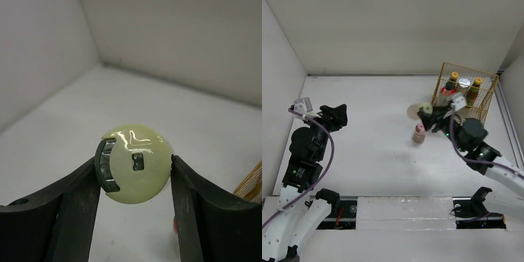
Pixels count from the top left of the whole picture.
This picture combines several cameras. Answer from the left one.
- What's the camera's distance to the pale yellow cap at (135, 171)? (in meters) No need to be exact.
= 0.12
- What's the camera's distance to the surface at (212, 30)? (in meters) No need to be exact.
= 0.55
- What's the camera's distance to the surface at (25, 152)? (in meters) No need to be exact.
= 0.60
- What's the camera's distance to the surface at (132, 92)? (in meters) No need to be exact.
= 0.69
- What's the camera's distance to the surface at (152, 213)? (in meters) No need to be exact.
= 0.42
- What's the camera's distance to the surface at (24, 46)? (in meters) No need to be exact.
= 0.69
